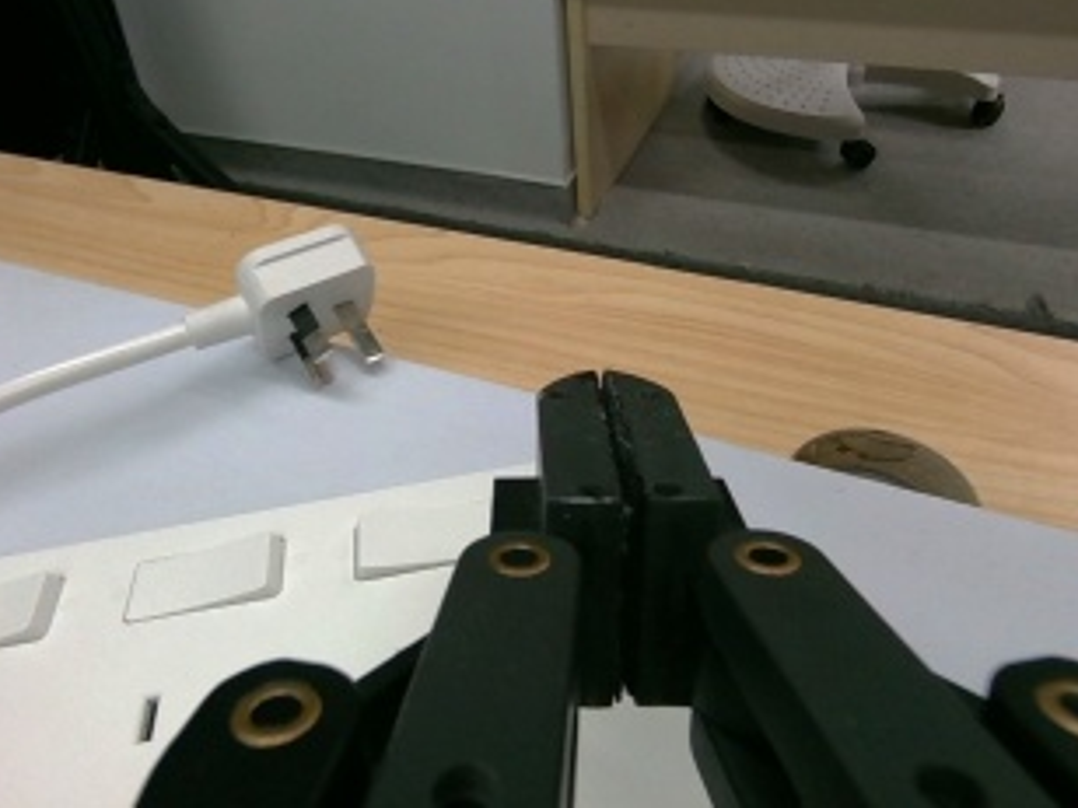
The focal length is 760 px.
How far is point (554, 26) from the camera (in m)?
1.185
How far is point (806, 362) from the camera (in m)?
0.245
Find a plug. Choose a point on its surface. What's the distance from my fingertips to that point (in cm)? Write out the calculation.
Where the fingertips would meet: at (593, 446), depth ≈ 11.2 cm
Plug: at (306, 278), depth ≈ 20.7 cm
Forward = object depth − fingertip depth = 20.7 − 11.2 = 9.5 cm
Right of the fingertips ≈ -7.1 cm
Down from the fingertips ≈ -3.9 cm
Straight-line distance = √(forward² + right² + down²) = √(9.5² + (-7.1)² + (-3.9)²) = 12.5 cm
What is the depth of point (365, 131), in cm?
145.6
